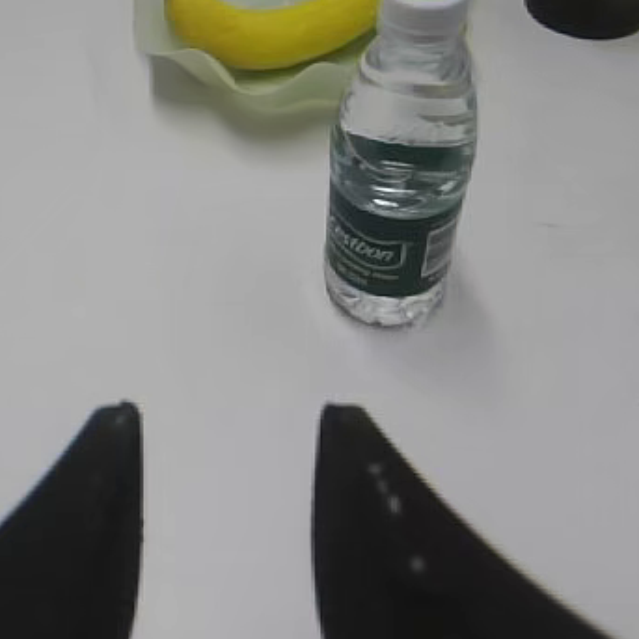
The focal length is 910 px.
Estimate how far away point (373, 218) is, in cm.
38.3
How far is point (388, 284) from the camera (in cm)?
40.8
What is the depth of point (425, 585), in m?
0.077
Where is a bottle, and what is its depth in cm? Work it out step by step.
Pixel: (401, 155)
Edge pixels: (330, 136), (475, 144)
Size in the image = √((475 - 330)² + (144 - 136)²) = 145 px
True size ≈ 5.7 cm
Distance = focal length × true size / size in the image = 910 × 5.7 / 145 = 35.8 cm
